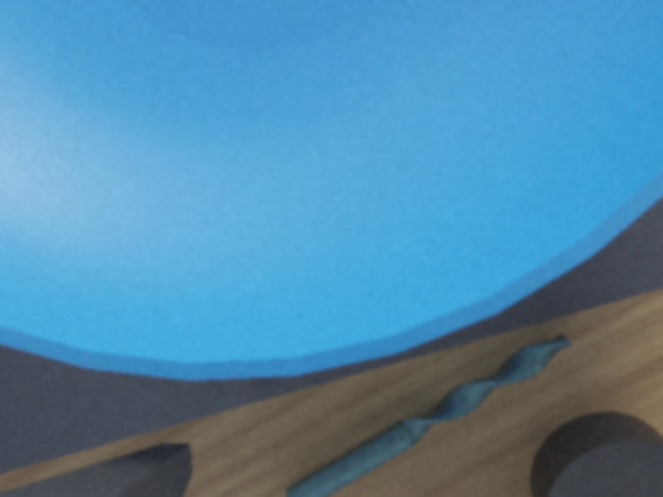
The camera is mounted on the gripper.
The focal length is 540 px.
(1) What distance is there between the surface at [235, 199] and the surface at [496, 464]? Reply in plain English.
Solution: Around 9.3 cm.
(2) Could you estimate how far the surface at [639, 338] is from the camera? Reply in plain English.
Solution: Looks like 12.6 cm.
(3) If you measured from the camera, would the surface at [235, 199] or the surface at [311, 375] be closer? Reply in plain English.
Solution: The surface at [235, 199] is nearer the lens.
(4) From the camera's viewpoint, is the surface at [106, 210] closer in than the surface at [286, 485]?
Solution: Yes.
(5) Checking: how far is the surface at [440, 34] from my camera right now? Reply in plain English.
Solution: About 11.3 cm from the camera.
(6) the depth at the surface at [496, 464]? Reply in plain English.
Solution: About 13.5 cm from the camera.
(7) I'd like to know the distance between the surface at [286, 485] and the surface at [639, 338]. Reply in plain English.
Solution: They're about 9.7 cm apart.
